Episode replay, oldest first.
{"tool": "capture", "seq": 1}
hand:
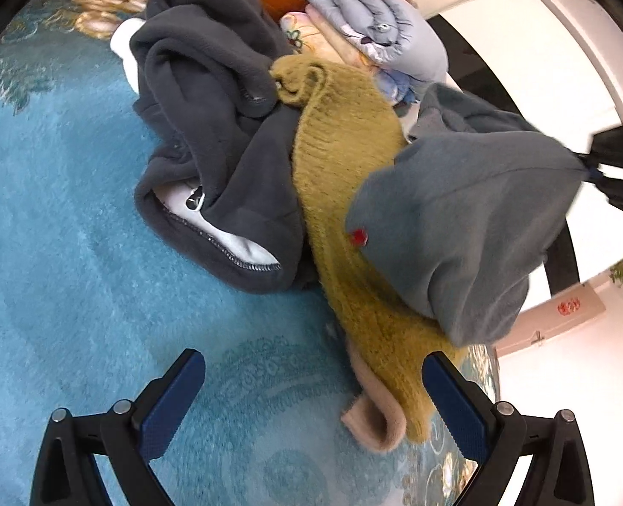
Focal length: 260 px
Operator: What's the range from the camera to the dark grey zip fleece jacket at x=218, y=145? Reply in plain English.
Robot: 0.149 meters from the camera.
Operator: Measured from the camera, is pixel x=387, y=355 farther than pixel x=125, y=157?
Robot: Yes.
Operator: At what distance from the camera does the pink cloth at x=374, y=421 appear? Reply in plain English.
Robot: Depth: 0.198 meters.
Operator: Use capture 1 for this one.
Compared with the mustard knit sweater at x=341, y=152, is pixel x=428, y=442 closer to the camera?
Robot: No.
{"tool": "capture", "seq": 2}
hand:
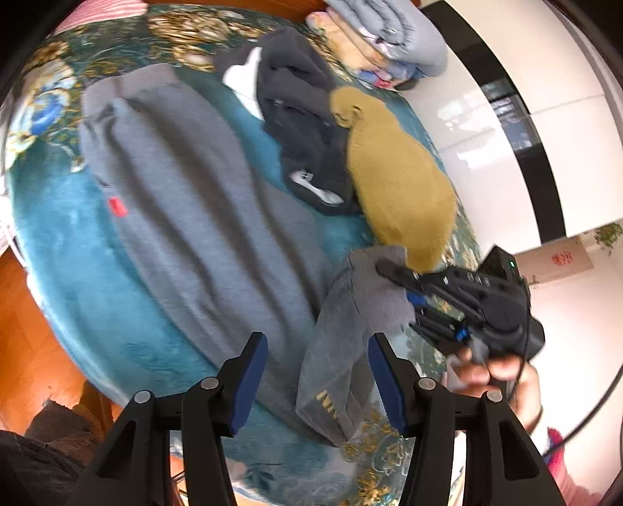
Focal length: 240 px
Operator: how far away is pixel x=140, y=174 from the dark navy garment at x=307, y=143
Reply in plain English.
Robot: 0.226 meters or so.
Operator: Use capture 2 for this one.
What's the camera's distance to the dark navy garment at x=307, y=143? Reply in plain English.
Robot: Roughly 0.305 meters.
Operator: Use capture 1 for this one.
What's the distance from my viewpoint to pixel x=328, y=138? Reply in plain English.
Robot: 0.199 meters.
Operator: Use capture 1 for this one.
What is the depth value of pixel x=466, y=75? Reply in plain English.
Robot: Its depth is about 2.204 meters.
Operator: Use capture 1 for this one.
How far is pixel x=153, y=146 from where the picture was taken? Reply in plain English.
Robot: That's 0.171 meters.
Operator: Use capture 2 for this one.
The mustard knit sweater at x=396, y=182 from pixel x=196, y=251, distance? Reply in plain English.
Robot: I get 0.342 meters.
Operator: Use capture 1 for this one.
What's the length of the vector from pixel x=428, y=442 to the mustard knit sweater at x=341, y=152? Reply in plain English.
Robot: Close to 0.390 meters.
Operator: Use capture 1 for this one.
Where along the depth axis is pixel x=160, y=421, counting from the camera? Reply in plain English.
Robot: Somewhere near 0.060 meters.
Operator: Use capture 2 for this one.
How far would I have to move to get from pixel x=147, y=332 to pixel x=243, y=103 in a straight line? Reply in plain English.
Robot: Around 0.364 meters, point to point.
